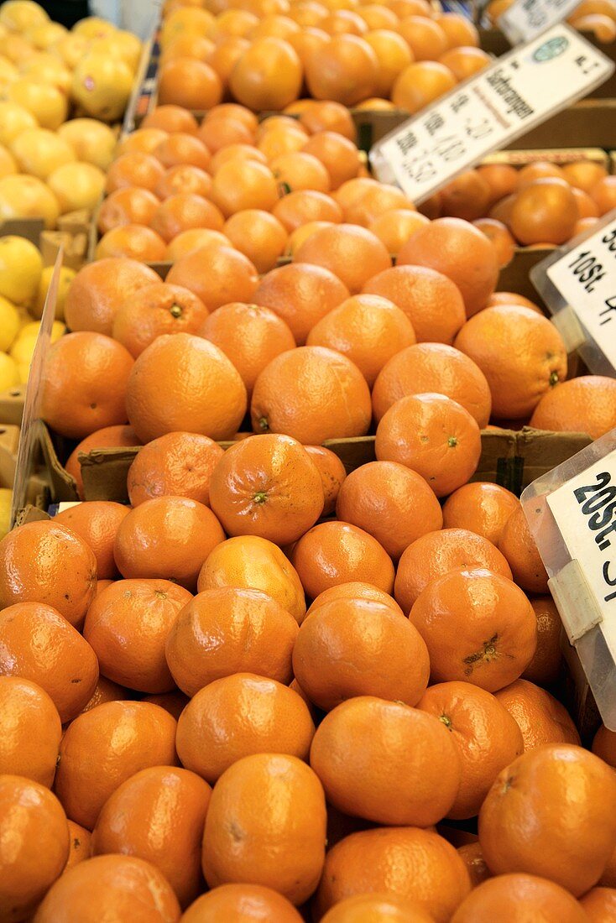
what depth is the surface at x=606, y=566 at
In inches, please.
Approx. 30.8 in
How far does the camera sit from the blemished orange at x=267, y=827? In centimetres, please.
Approx. 63.0 cm
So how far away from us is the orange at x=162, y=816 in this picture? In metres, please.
Approx. 0.664 m
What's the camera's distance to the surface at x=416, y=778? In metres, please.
Approx. 0.659 m
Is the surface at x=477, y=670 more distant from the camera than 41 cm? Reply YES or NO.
YES
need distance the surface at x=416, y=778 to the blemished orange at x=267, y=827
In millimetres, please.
Approx. 81 mm
